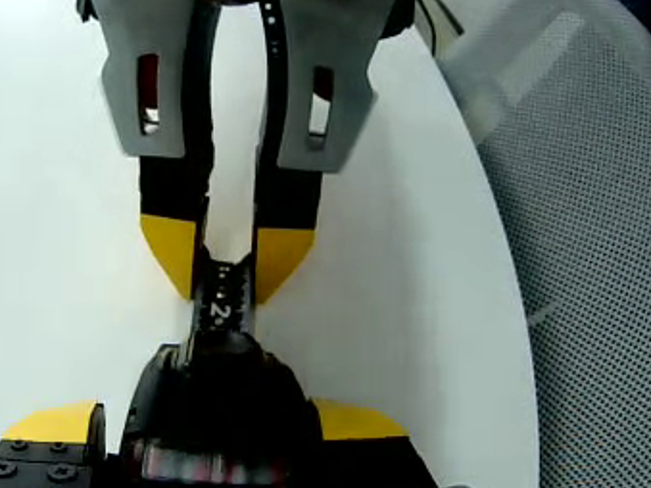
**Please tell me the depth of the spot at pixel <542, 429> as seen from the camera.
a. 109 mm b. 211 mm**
b

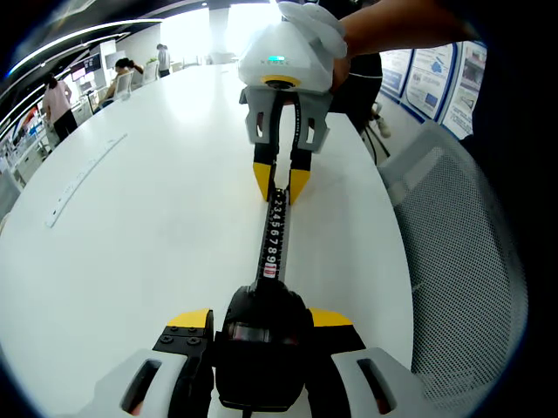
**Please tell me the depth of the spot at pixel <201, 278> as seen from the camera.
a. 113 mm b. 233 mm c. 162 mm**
c

